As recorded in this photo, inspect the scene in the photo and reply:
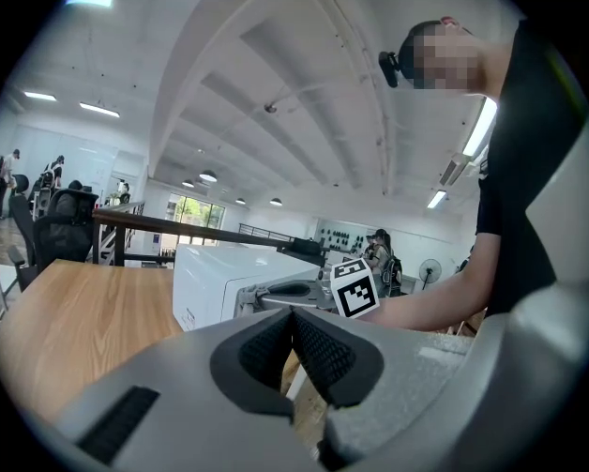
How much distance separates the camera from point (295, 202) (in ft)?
19.711

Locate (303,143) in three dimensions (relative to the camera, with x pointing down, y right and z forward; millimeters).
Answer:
(-2624, 254, 3574)

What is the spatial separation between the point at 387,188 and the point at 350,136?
222.5 centimetres

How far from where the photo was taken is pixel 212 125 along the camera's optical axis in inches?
117.96

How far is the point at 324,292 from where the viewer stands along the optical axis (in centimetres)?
21.6

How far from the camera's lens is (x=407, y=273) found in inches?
163.50

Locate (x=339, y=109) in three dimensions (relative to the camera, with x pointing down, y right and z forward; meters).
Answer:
(-2.431, 0.857, 2.115)

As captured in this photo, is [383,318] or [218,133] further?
[218,133]

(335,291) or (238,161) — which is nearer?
(335,291)

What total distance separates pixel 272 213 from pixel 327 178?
2.806 m

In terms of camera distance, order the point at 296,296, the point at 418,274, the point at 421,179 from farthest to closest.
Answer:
the point at 418,274
the point at 421,179
the point at 296,296

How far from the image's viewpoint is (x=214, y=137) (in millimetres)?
3442

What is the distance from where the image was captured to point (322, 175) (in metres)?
5.154

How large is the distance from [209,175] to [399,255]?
22.036 feet

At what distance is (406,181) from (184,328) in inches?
213.02

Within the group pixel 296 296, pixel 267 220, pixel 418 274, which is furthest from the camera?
pixel 267 220

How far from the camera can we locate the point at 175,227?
2.535 ft

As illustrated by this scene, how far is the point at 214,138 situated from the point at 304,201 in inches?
158.87

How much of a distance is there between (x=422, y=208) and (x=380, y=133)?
3.703 m

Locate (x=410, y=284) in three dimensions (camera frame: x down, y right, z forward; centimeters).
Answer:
(173.1, 410.8, 406.8)

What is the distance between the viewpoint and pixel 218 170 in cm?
532.5

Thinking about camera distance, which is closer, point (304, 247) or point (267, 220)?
point (304, 247)

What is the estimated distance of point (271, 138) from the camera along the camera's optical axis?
3.464 metres
